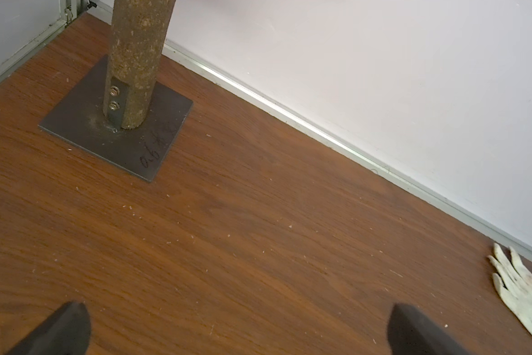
<question>Break down the path from the hand to the tree at (145, 6) into its three gripper-frame parts. Tell me briefly.</question>
<answer>Should be 0.079 meters left, 0.061 meters up and 0.218 meters forward.</answer>
